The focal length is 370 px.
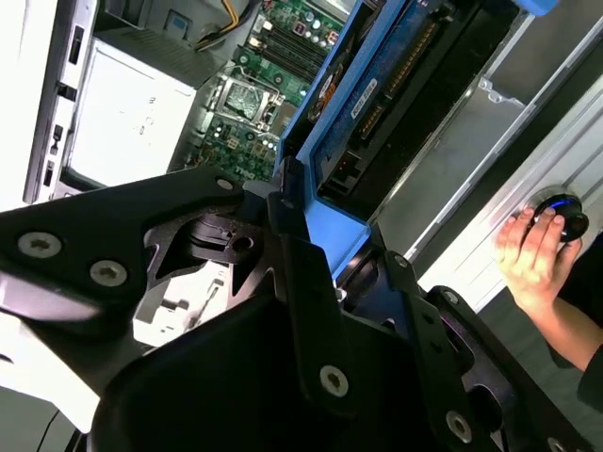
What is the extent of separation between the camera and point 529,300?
0.542 meters

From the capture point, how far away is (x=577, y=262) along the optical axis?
81.1 centimetres

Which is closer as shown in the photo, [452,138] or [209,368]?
[209,368]

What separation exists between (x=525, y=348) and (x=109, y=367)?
82.96 inches

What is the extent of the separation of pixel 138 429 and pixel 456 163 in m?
0.389

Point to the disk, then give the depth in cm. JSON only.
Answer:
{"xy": [396, 75], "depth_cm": 12.5}

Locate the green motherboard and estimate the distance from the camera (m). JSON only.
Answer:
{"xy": [282, 47], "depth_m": 0.396}

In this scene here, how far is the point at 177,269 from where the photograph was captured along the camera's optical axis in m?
0.102

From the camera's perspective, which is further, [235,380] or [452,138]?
[452,138]

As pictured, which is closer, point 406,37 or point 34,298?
point 34,298

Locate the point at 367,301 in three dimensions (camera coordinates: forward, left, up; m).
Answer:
(0.121, -0.022, -0.025)

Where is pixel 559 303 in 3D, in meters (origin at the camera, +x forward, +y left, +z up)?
(0.563, -0.395, -0.121)

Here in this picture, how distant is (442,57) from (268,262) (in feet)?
0.283

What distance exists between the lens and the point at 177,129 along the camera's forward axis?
11.91 inches

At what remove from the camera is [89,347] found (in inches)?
2.54

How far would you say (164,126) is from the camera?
30.2 centimetres

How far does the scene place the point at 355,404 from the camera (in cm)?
6.3

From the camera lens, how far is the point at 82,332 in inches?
2.53

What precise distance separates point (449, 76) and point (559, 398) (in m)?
2.443
